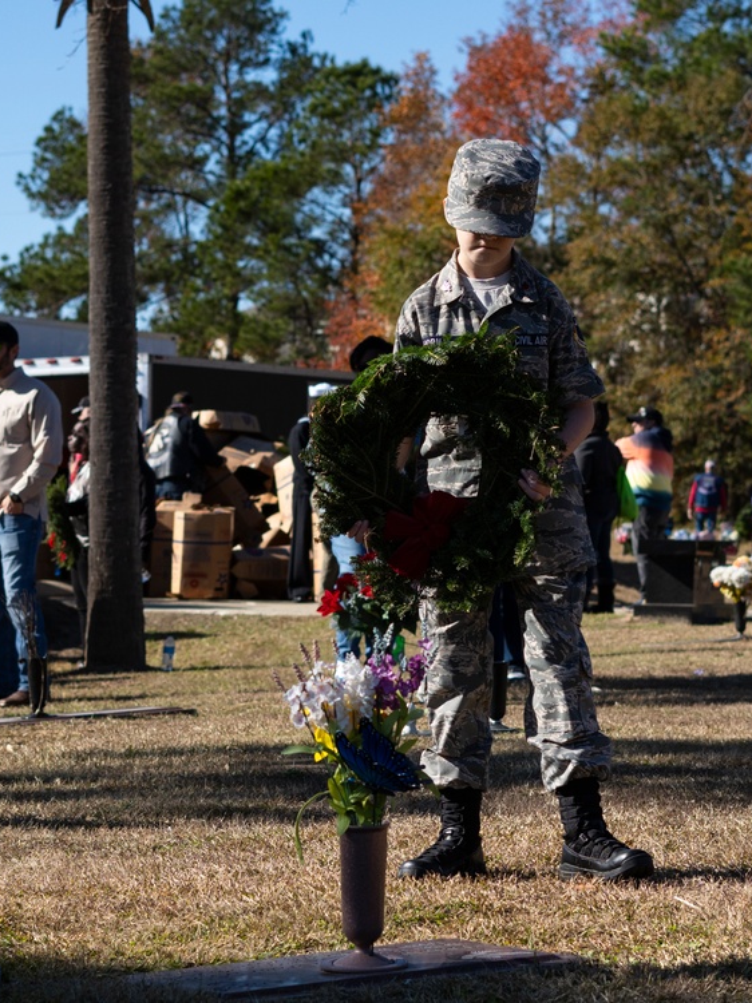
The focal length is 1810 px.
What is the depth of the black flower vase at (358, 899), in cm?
433.6
